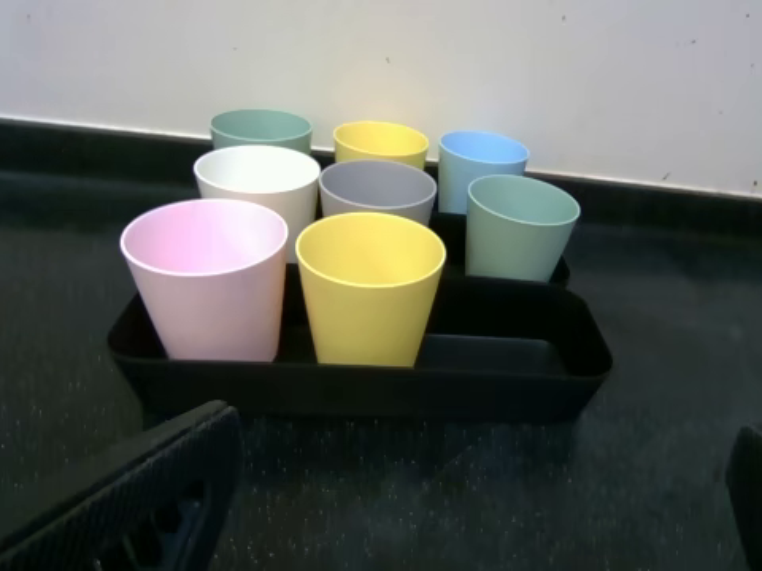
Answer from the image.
If this photo were flipped left to right, would the yellow cup at (369, 252) appear to the right or left of the pink cup at (203, 246)? Return JSON.
Answer: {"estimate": "left"}
Does moving the yellow cup at (369, 252) leftward, as the camera sees it, eat into the gap between it and the pink cup at (203, 246)? Return JSON.
Answer: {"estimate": "yes"}
Which way should the camera pan to push the white cup at (264, 175) further from the centre of the view, right or left? Return JSON.
Answer: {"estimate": "right"}
